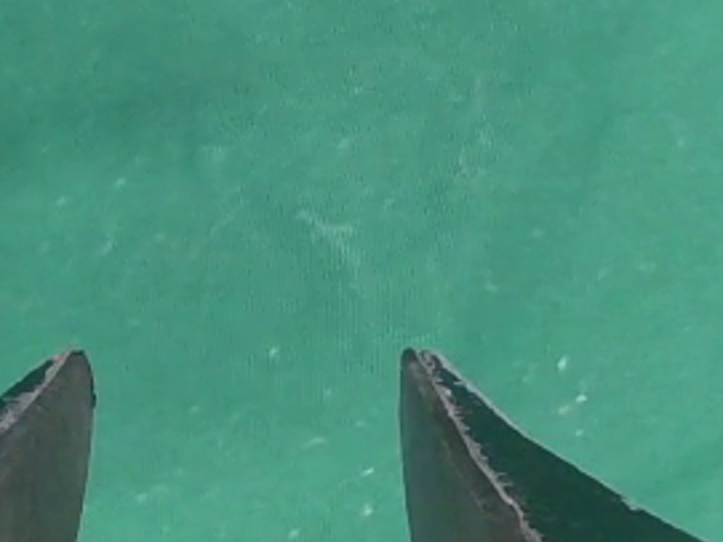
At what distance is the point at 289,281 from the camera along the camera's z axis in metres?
0.239

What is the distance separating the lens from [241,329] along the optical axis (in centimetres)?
24.1

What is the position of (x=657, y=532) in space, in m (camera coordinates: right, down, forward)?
(0.024, 0.021, 0.088)

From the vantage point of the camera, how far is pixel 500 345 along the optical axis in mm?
258

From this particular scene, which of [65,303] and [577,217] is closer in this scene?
[65,303]

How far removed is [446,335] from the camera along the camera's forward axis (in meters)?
0.253

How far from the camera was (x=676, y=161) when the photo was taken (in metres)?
0.249

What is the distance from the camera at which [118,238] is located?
0.739ft

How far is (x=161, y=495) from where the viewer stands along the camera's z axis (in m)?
0.253

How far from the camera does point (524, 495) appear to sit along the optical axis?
9.4 cm

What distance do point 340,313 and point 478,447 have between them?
13.8cm

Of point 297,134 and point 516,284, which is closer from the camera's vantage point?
point 297,134

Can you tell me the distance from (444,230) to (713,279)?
0.073 metres

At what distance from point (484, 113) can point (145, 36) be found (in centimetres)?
7.7

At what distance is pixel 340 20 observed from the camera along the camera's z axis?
217 mm

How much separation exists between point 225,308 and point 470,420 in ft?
0.425

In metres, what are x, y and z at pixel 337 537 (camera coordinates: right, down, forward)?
(-0.006, 0.067, 0.269)

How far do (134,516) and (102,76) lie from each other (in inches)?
4.27

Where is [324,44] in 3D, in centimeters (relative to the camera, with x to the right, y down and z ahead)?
(-0.8, -4.8, 21.9)

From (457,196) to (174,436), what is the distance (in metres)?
0.087
